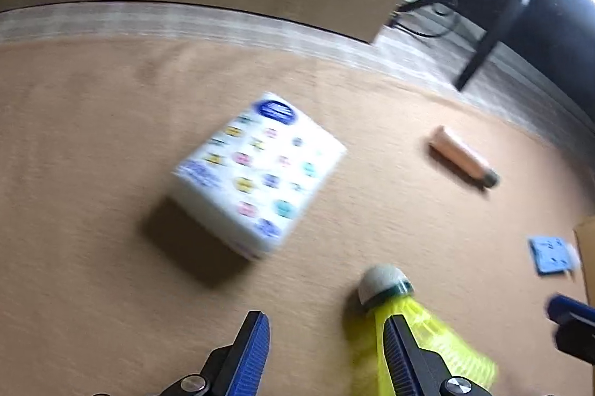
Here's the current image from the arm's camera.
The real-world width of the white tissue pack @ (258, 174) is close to 55 mm.
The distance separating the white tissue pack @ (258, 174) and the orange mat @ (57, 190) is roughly 105 mm.
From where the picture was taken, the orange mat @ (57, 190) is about 124 mm away.
